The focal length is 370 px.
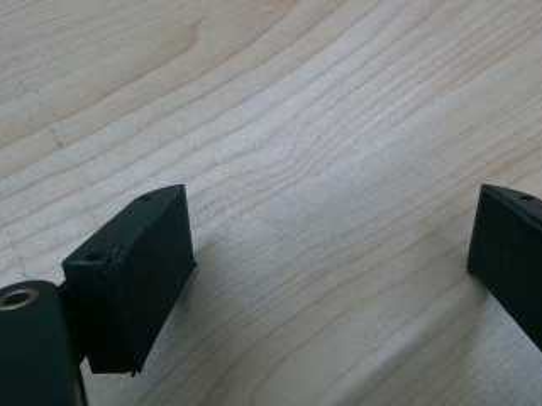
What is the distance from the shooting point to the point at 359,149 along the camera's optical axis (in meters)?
0.115

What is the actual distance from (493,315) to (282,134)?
80 millimetres

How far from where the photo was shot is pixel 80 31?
0.147 metres

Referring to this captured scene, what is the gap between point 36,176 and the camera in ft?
0.388

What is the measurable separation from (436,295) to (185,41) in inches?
4.89

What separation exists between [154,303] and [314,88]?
88 mm

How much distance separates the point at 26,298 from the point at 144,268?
0.062ft

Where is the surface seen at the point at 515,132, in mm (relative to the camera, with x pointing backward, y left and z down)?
(-114, -81, -23)

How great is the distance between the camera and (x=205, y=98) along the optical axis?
0.128 m

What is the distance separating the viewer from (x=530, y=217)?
6.7 cm

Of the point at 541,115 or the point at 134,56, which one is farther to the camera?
the point at 134,56

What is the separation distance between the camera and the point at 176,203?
0.278 ft

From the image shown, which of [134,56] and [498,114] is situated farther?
[134,56]

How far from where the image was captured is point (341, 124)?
0.120 metres

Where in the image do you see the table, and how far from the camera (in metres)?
[300, 127], 0.120 metres

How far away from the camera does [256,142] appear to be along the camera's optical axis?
0.389 feet

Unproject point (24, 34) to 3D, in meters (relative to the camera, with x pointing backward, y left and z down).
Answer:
(-0.148, 0.094, -0.065)

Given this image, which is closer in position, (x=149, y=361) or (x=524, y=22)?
(x=149, y=361)
